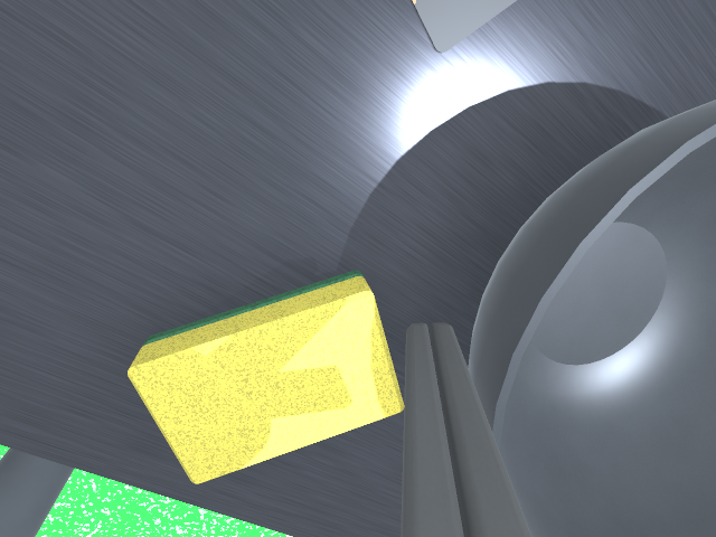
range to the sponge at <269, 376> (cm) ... 15.0
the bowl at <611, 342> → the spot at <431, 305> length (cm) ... 10.2
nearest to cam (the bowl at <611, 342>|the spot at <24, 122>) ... spot at <24, 122>
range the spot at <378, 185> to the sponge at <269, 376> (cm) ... 8.5
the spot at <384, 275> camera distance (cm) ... 17.3
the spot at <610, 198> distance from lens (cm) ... 9.8
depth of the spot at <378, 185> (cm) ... 15.9
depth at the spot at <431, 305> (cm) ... 18.3
